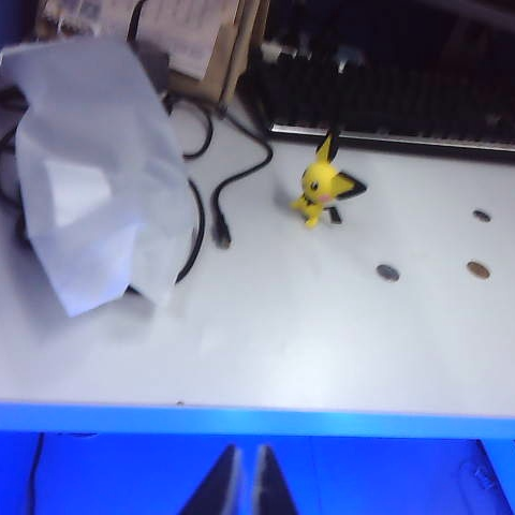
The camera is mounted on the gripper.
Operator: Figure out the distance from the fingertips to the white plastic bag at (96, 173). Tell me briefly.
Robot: That's about 28 cm.
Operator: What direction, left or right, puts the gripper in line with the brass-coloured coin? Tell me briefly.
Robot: Easy: right.
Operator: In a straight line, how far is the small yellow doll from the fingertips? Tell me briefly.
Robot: Distance is 30 cm.
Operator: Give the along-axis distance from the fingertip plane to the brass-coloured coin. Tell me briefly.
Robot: Estimated 30 cm.
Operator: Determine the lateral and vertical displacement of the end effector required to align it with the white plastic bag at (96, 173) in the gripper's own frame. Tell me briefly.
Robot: You'd move 13 cm left and 3 cm down.
